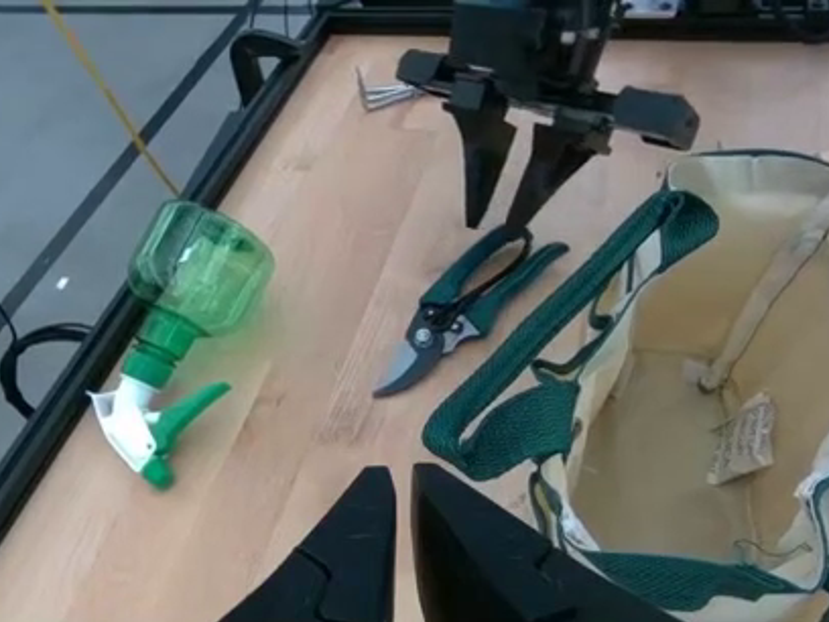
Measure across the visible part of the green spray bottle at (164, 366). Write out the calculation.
Real size ≈ 16.5 cm
Endpoints: (129, 464), (221, 214)
Apparent size = √((221 − 129)² + (464 − 214)²) = 266 px
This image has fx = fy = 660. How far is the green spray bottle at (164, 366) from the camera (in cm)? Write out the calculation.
Depth = focal length × real size / apparent size = 660 × 16.5 / 266 = 40.9 cm
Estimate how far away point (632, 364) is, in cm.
38.6
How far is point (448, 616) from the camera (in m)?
0.082
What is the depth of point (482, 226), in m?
0.484
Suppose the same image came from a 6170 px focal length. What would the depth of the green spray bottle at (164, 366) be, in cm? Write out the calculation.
Depth = focal length × real size / apparent size = 6170 × 16.5 / 266 = 382.7 cm
